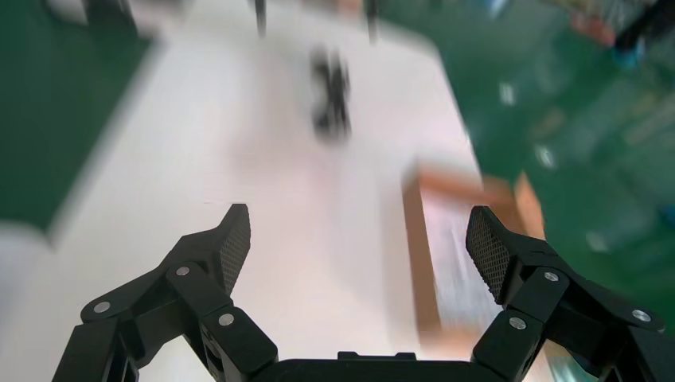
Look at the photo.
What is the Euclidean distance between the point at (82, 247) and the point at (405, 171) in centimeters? 41.2
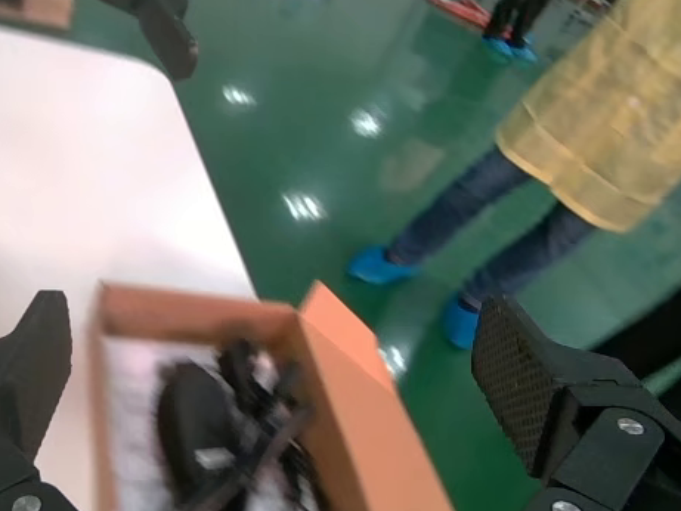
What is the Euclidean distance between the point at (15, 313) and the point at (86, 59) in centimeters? 44.4
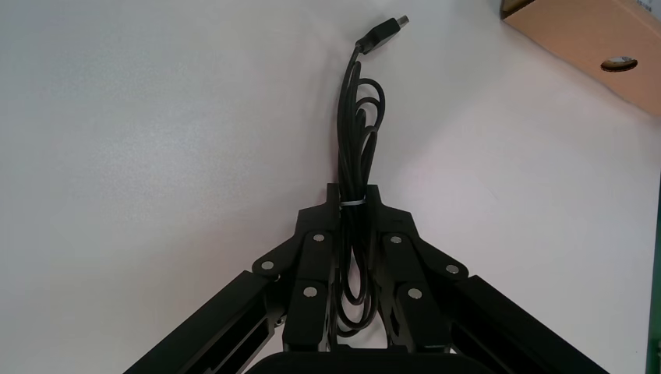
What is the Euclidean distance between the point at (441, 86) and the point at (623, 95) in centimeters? 15.0
